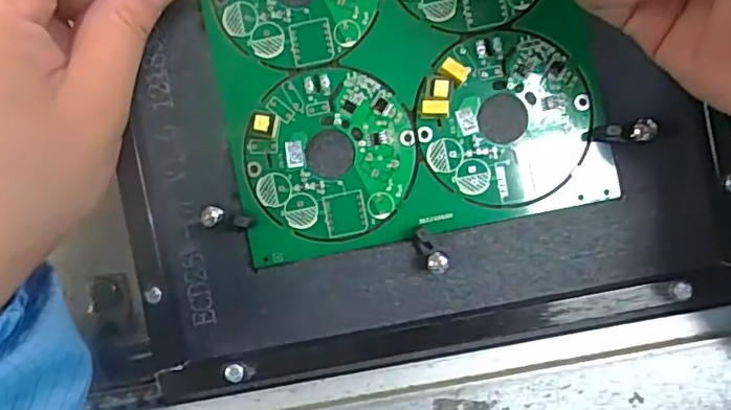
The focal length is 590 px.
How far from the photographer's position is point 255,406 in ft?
0.77

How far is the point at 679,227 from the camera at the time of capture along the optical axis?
228mm

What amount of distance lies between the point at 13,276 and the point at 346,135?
0.406ft

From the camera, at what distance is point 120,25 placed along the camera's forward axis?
0.19 metres

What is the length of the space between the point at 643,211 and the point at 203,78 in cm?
18.0

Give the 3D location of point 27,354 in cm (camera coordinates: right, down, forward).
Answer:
(-10.3, 4.6, 18.2)

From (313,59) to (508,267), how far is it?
11.2 centimetres

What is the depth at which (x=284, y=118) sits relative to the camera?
23.5 cm

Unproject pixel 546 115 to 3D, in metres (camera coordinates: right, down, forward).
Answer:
(0.070, -0.035, 0.231)

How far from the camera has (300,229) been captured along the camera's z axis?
0.774 ft

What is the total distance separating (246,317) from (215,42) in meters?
0.11

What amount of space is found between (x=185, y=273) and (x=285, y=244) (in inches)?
1.64

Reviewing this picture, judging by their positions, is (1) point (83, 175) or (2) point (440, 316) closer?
(1) point (83, 175)

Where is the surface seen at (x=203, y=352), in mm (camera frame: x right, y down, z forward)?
(-65, 60, 239)

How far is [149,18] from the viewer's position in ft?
0.66

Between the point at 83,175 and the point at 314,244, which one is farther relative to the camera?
the point at 314,244

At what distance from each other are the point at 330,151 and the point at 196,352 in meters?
0.10

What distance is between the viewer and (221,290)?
23.8 centimetres

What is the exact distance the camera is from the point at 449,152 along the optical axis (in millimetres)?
232

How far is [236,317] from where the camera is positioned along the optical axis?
23.8cm

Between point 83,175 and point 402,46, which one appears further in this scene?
point 402,46
